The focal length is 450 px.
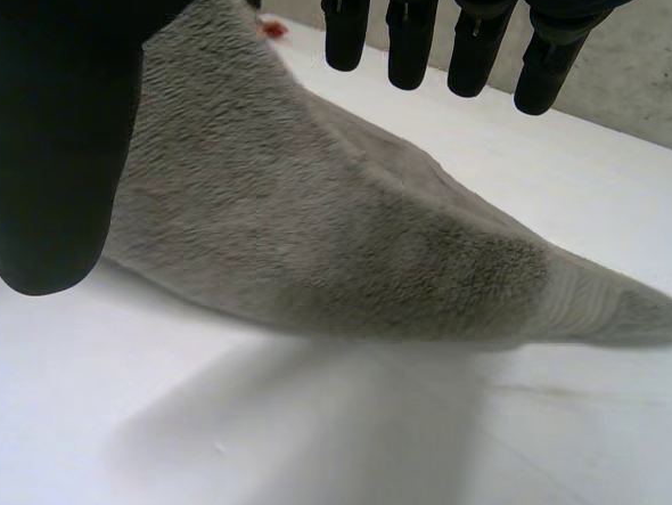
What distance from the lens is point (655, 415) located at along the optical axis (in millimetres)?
201

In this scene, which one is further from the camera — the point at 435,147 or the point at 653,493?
the point at 435,147

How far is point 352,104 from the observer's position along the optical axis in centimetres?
48.1

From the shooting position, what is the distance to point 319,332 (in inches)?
7.81

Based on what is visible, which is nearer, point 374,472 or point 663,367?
point 374,472

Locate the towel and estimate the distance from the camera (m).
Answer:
(308, 229), 0.193 m

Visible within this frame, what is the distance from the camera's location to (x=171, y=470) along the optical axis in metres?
0.145

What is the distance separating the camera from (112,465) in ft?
0.468

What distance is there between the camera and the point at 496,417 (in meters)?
0.184

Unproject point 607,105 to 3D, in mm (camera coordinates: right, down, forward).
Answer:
(346, -187, 573)

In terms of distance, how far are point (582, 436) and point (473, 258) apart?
8.6 centimetres

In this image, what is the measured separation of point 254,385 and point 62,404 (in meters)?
0.068

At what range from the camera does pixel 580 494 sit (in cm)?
16.6

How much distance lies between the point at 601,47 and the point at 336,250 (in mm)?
543

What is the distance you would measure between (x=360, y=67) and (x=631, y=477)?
1.841 ft

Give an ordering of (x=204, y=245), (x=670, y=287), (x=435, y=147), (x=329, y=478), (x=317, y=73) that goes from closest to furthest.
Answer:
(x=329, y=478) → (x=204, y=245) → (x=670, y=287) → (x=435, y=147) → (x=317, y=73)

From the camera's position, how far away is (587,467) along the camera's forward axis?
0.175 metres

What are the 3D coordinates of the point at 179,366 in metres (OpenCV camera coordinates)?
(-0.061, 0.045, 0.174)
